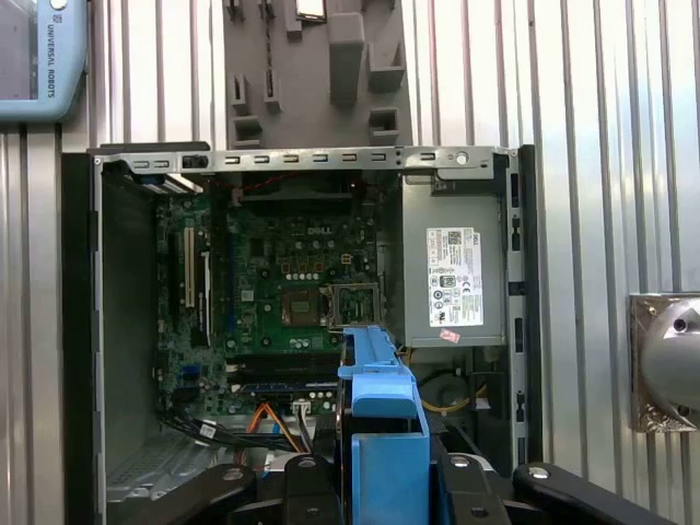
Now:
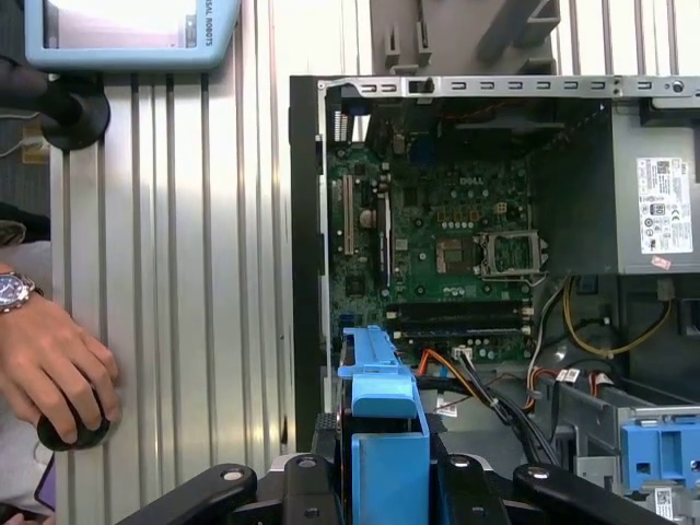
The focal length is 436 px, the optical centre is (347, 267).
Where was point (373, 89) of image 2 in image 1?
[146, 165]
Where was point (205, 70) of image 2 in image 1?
[52, 120]
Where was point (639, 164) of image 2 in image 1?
[429, 235]
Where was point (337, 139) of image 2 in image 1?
[178, 192]
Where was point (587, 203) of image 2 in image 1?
[397, 268]
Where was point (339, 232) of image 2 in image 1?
[181, 284]
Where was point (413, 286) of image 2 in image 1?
[259, 337]
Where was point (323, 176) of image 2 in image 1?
[98, 253]
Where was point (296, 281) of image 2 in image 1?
[66, 359]
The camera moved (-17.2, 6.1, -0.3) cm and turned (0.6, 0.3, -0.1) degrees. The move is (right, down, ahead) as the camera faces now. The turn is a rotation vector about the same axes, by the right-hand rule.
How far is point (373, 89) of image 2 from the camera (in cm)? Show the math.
Match in image 1: (146, 165)
Lens distortion: small
With the camera's turn undone = (146, 165) rotated by (-0.6, -0.3, 0.1) degrees = (144, 169)
Shift in x = 144 - 373 = -229 px
Pixels from centre = 144 - 347 = -203 px
Depth = (focal length × move right - pixels from centre × move ahead) / shift = (436 × (-17.2) - (-203) × (-0.3)) / (-229) = (-7499.2 - 60.9) / (-229) = -7560.1 / (-229) = 33.0 cm
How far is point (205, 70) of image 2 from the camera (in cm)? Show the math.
Match in image 1: (52, 120)
Lens distortion: small
With the camera's turn undone = (52, 120) rotated by (-0.6, -0.3, 0.1) degrees = (50, 124)
Shift in x = 50 - 205 = -155 px
Pixels from centre = 50 - 347 = -297 px
Depth = (focal length × move right - pixels from centre × move ahead) / shift = (436 × (-17.2) - (-297) × (-0.3)) / (-155) = (-7499.2 - 89.1) / (-155) = -7588.3 / (-155) = 49.0 cm
